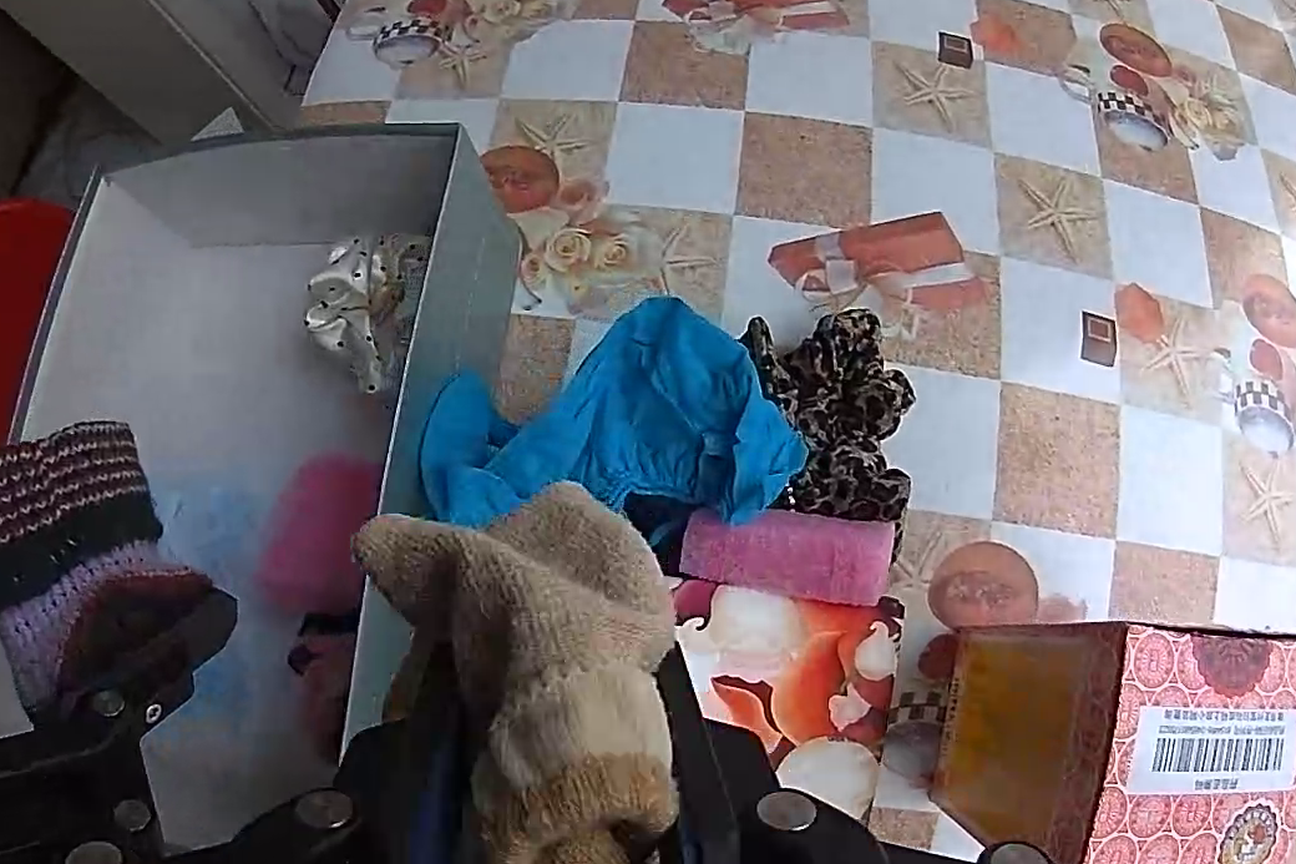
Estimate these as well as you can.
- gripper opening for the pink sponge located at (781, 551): 2.7 centimeters
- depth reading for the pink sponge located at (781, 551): 24.6 centimeters
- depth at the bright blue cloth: 26.8 centimeters
